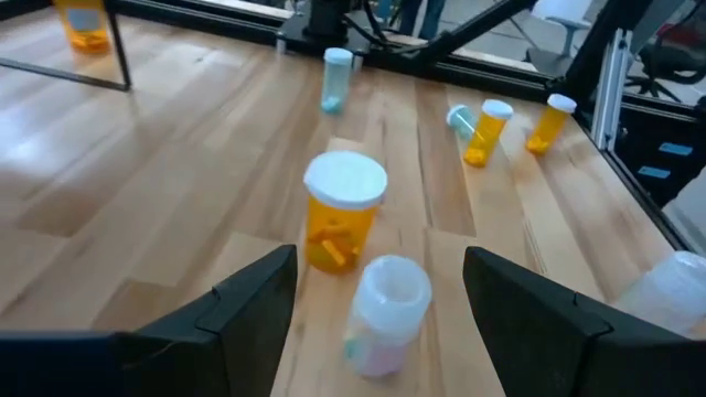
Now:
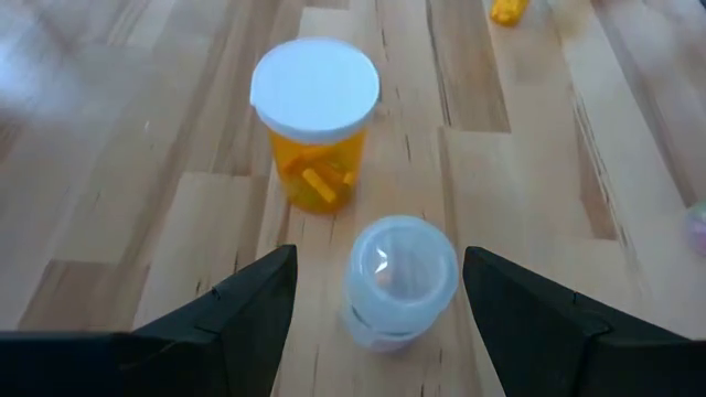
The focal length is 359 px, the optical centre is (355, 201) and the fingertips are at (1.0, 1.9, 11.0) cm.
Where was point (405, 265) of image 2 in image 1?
[397, 282]
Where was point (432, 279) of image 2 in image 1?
[416, 292]
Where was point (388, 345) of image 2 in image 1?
[382, 364]
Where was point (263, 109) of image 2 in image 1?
[312, 183]
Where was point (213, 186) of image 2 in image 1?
[253, 246]
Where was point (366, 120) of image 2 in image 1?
[377, 201]
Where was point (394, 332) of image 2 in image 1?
[390, 333]
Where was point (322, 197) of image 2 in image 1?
[335, 261]
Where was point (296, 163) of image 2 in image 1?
[318, 235]
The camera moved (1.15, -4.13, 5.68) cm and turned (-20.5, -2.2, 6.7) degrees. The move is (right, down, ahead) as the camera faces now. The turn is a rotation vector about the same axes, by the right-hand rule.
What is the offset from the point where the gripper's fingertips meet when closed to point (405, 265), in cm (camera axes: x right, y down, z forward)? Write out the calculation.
In image 1: (397, 282)
Lens distortion: small
With the camera's turn undone = (397, 282) rotated by (20.5, 2.2, -6.7) degrees = (412, 146)
Parallax in y = 146 − 265 = -119 px
Pixels from centre = 146 − 201 = -55 px
Depth = (focal length × move down − pixels from centre × move ahead) ÷ parallax = (359 × (-4.13) − (-55) × 5.68) ÷ (-119) = (-1482.67 − (-312.4)) ÷ (-119) = -1170.27 ÷ (-119) = 9.8 cm
Right of the camera = (x − centre x) × depth ÷ focal length = (405 − 355) × 9.8 ÷ 359 = 1.4 cm
Down from the camera = (y − centre y) × depth ÷ focal length = (265 − 201) × 9.8 ÷ 359 = 1.7 cm
From the fingertips = (right, down, depth) − fingertips = (1.4, 1.7, 9.8) − (1.0, 1.9, 11.0) = (0.4, -0.2, -1.2) cm
Between the fingers? yes
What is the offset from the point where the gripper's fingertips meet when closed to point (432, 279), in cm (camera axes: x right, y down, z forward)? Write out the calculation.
In image 1: (416, 292)
Lens distortion: small
With the camera's turn undone = (416, 292) rotated by (20.5, 2.2, -6.7) degrees = (432, 154)
Parallax in y = 154 − 279 = -125 px
Pixels from centre = 154 − 201 = -47 px
Depth = (focal length × move down − pixels from centre × move ahead) ÷ parallax = (359 × (-4.13) − (-47) × 5.68) ÷ (-125) = (-1482.67 − (-266.96)) ÷ (-125) = -1215.71 ÷ (-125) = 9.7 cm
Right of the camera = (x − centre x) × depth ÷ focal length = (432 − 355) × 9.7 ÷ 359 = 2.1 cm
Down from the camera = (y − centre y) × depth ÷ focal length = (279 − 201) × 9.7 ÷ 359 = 2.1 cm
From the fingertips = (right, down, depth) − fingertips = (2.1, 2.1, 9.7) − (1.0, 1.9, 11.0) = (1.1, 0.2, -1.3) cm
Between the fingers? yes
